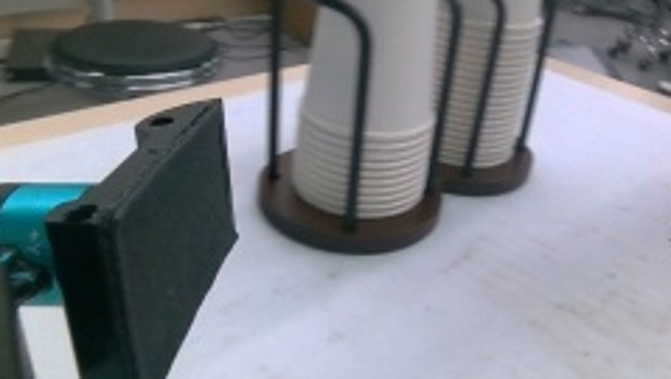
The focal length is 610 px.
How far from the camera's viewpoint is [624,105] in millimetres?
563

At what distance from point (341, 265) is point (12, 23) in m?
2.407

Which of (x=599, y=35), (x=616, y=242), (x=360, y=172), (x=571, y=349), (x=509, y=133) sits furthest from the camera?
(x=599, y=35)

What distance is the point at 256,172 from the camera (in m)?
0.389

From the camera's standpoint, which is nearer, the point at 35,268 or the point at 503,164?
the point at 35,268

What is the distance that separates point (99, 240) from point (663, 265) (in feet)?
1.119

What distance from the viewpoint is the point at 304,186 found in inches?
13.35

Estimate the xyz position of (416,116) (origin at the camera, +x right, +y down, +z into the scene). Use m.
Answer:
(0.043, -0.038, 0.314)

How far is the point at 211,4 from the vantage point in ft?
9.186

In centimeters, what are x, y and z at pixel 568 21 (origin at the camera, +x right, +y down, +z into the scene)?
(141.1, -101.8, 349.4)

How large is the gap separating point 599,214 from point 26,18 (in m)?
2.397

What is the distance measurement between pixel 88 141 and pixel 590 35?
10.973ft

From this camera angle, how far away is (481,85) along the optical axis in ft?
1.159

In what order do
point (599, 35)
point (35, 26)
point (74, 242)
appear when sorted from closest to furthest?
point (74, 242)
point (35, 26)
point (599, 35)

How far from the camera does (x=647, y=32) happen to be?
310.8cm

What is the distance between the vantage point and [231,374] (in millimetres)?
250

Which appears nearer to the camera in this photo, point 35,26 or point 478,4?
point 478,4

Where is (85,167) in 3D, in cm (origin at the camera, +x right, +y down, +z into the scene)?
(-14.7, -1.4, 37.8)

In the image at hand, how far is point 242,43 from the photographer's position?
2625 mm

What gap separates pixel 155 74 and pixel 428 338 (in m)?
0.970

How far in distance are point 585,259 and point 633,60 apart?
3023mm

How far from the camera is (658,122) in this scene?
0.532 metres

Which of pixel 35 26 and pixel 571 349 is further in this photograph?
pixel 35 26
